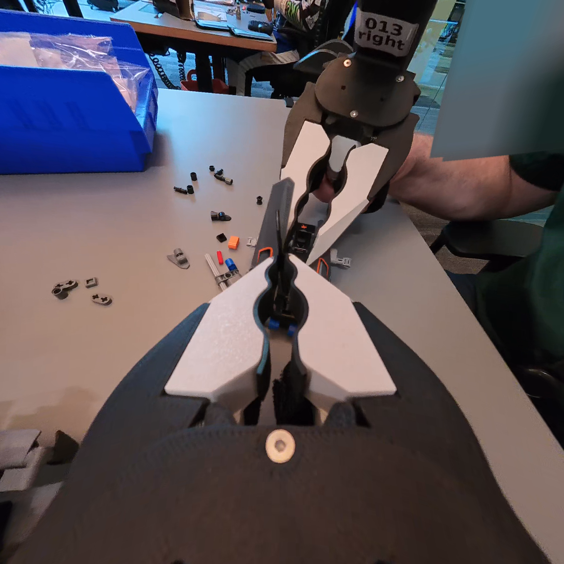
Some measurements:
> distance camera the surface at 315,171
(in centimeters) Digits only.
19
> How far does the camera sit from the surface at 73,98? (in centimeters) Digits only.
23
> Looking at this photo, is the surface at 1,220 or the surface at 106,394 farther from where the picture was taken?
surface at 1,220
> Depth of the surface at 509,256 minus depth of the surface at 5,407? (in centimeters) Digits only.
23
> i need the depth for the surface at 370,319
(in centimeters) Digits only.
9
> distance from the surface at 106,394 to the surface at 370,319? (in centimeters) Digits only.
18
